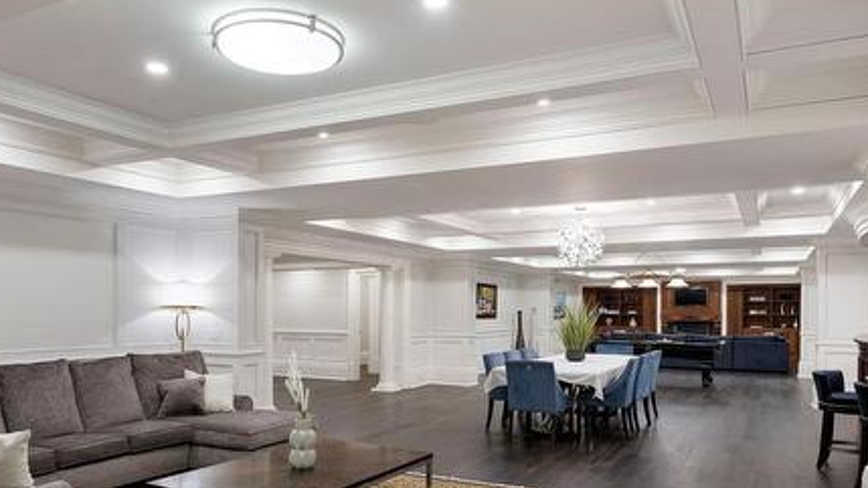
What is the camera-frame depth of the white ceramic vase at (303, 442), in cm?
371.9
